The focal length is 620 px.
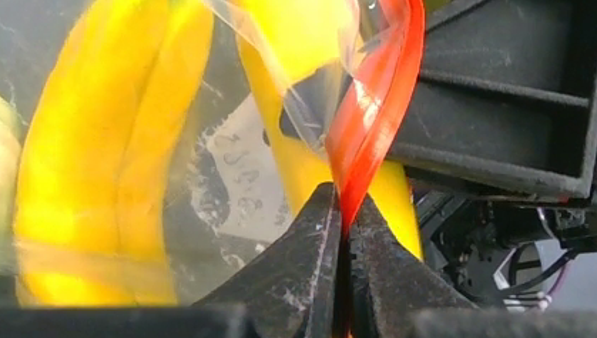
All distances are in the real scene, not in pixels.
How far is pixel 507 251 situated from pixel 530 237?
44 millimetres

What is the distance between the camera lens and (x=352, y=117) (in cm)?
13.3

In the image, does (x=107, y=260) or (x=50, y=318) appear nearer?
(x=50, y=318)

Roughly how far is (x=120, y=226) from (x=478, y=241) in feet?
1.360

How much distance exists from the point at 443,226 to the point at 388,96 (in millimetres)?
422

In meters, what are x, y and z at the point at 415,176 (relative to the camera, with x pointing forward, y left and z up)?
(0.178, -0.034, -0.002)

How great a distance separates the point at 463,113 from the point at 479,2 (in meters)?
0.030

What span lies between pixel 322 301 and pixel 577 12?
125mm

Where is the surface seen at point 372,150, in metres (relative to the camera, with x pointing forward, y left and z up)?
(0.129, -0.016, 0.004)

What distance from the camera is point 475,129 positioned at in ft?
0.522

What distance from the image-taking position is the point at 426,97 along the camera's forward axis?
0.159 metres

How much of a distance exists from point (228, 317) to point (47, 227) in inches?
7.98

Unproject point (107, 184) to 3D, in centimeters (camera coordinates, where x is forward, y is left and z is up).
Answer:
(22.0, 6.5, -0.5)

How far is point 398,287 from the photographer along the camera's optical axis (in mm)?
86

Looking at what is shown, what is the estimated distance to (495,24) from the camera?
161 millimetres

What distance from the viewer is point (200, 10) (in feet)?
0.617

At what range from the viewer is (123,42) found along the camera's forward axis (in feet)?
0.670

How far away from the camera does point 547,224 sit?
53.0 cm

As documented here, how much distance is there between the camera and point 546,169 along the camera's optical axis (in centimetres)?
15.9
